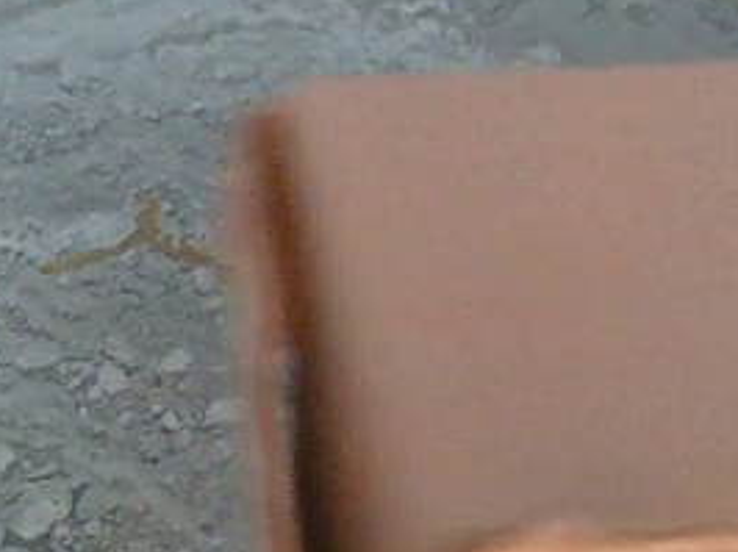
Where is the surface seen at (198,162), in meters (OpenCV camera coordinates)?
(-0.018, -0.011, 0.114)

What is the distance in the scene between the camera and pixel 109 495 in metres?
0.113

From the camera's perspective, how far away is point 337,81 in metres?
0.112

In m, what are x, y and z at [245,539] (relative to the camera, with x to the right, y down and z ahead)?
(-0.014, 0.029, 0.116)

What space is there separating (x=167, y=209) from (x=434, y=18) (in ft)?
0.112

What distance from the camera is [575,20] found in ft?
0.397

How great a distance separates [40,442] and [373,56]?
0.053m

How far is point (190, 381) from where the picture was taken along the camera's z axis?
115 millimetres

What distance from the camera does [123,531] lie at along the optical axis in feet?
0.373

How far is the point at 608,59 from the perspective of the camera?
122 mm

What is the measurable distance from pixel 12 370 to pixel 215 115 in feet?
0.110

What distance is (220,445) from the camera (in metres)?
0.116

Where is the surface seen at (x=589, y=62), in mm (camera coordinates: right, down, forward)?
(23, -22, 122)

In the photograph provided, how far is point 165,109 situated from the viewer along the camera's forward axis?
0.113 m

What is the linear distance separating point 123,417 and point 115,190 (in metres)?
0.024

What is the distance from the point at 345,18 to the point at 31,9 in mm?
31

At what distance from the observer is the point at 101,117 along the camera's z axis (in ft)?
0.367
